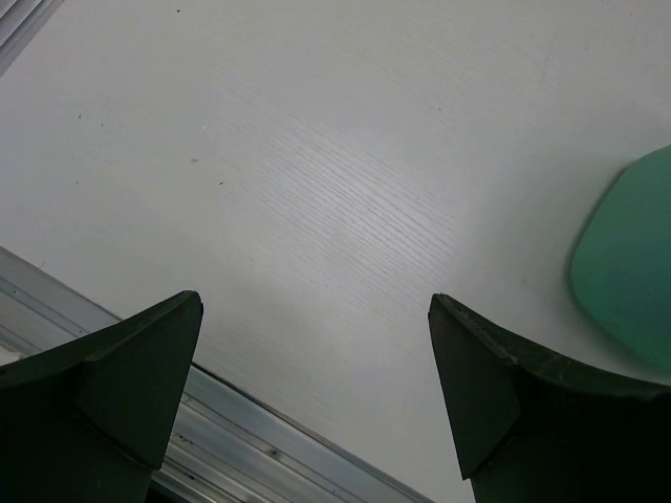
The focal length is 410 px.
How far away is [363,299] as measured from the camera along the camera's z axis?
1.119 feet

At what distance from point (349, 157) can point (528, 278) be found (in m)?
0.19

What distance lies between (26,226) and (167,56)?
172 millimetres

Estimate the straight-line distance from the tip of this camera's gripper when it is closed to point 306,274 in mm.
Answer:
187

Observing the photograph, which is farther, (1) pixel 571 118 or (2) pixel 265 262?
(1) pixel 571 118

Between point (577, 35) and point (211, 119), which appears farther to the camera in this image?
point (577, 35)

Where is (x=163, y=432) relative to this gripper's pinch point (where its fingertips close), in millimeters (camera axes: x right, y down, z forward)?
(-43, 35, -30)

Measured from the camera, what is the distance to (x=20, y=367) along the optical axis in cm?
8.1

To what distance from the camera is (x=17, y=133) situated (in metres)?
0.31

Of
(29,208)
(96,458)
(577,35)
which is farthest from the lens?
(577,35)

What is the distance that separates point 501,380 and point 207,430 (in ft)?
0.93

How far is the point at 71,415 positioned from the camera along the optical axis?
0.255 feet

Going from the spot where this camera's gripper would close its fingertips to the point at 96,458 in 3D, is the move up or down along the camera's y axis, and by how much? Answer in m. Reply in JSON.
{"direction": "down", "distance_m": 0.026}

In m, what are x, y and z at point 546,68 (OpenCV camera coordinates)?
(0.207, -0.176, 0.384)

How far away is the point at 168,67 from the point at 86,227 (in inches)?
5.65

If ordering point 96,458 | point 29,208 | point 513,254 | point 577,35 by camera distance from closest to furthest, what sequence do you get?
point 96,458 → point 29,208 → point 513,254 → point 577,35

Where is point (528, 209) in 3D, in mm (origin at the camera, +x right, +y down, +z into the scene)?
(182, -42, 370)

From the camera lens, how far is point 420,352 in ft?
1.13

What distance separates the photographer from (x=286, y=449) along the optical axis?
32.3cm

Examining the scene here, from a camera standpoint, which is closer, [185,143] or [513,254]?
[185,143]

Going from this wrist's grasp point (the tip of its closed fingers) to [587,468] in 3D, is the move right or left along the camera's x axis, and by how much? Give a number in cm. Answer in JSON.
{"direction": "right", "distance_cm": 4.5}

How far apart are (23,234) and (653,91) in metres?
0.58

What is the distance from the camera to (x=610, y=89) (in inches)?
15.49

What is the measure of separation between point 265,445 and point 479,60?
383mm

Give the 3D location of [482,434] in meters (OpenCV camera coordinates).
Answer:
(0.037, 0.043, 0.098)

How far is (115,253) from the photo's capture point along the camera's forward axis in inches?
12.38

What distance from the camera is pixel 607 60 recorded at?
0.40m
